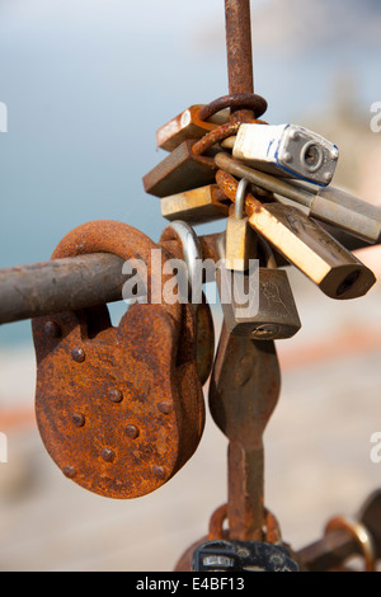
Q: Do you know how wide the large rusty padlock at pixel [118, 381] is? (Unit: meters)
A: About 0.075 m across.
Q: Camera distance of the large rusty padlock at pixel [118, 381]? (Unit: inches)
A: I'd say 17.8 in.
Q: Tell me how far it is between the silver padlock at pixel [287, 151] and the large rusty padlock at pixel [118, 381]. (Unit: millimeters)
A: Roughly 131 mm.
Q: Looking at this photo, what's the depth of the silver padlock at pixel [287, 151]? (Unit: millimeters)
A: Somewhere near 417 mm.
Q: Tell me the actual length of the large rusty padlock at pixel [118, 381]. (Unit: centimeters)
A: That's around 12.9 cm.
